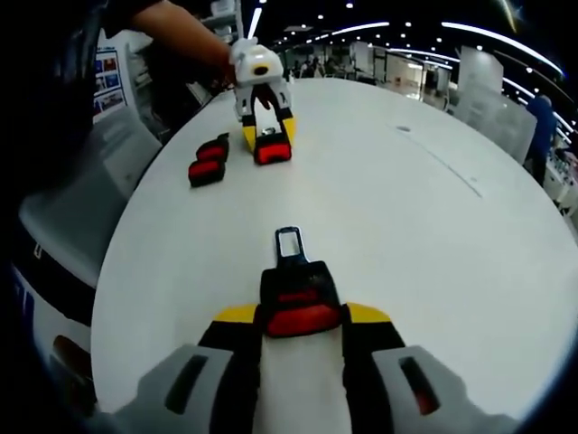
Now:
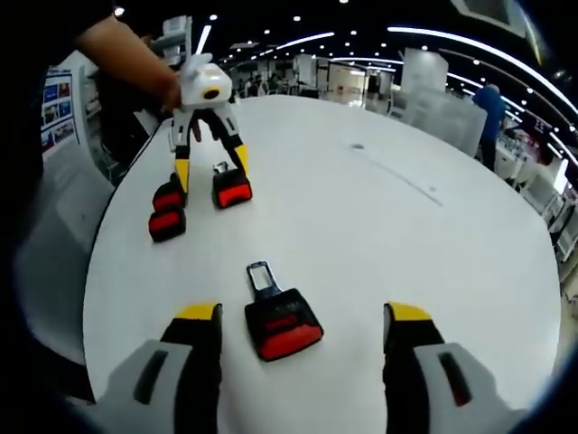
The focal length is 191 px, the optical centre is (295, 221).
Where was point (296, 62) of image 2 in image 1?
[353, 49]
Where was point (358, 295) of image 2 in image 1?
[378, 260]
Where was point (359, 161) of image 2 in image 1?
[404, 142]
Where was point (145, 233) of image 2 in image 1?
[185, 178]
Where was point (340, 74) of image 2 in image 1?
[398, 66]
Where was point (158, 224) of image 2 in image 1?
[198, 170]
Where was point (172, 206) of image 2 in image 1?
[213, 157]
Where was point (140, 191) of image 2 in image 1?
[187, 148]
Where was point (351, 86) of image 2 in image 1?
[409, 79]
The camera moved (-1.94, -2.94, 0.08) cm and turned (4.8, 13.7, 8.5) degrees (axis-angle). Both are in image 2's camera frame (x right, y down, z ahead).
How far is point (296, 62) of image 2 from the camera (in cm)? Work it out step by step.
Match in image 1: (353, 49)
Lens distortion: too large to triangulate
Depth by eye ≈ 452.8 cm
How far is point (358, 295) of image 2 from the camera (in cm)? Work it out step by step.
Match in image 1: (378, 260)
Lens distortion: too large to triangulate
Depth by eye ≈ 15.8 cm
